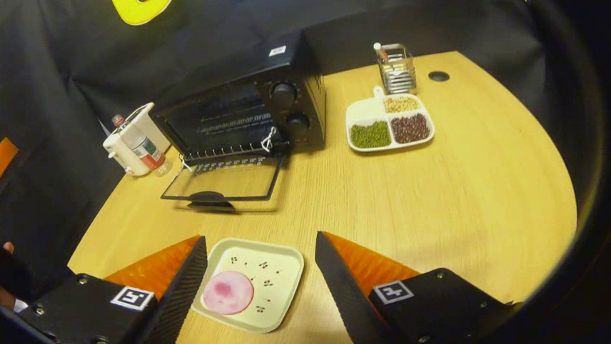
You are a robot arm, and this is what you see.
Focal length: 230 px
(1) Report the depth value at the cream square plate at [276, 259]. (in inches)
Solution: About 11.2 in from the camera.
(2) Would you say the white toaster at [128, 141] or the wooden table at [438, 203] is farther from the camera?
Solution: That's the white toaster.
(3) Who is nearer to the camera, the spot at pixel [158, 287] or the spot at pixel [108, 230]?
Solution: the spot at pixel [158, 287]
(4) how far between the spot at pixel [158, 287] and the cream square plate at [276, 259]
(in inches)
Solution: They're about 8.7 in apart.
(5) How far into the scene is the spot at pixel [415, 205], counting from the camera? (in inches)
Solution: It's about 11.1 in away.
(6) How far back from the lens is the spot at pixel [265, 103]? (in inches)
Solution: About 13.7 in.
